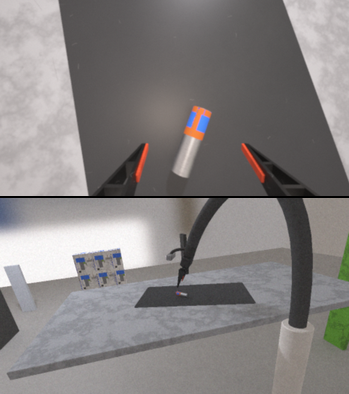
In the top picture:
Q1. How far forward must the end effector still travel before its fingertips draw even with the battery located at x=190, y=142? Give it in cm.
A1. 4.3

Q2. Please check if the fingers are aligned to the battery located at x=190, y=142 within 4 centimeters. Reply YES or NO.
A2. YES

